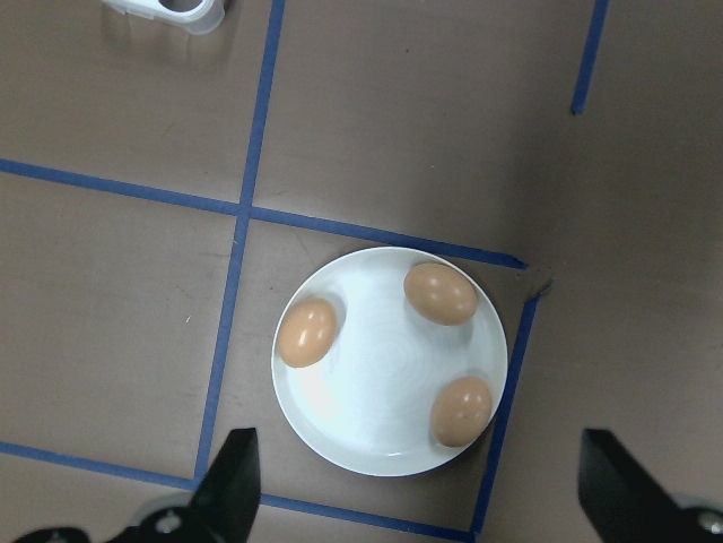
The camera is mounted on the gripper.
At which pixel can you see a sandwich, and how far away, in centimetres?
I don't see any sandwich in this image.

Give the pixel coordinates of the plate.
(377, 385)

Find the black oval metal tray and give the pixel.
I can't spot any black oval metal tray.

